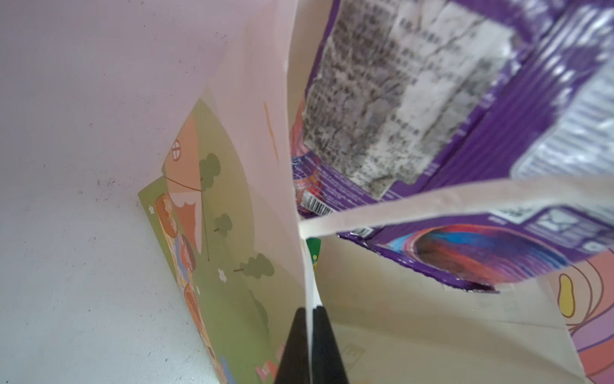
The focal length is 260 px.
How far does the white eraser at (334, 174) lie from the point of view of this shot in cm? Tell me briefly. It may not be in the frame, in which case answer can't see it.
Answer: can't see it
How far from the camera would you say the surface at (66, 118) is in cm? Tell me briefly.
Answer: Somewhere near 25.8 cm.
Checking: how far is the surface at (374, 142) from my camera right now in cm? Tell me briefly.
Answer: That's 6.7 cm.
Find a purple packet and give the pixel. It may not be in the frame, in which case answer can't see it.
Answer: (412, 93)
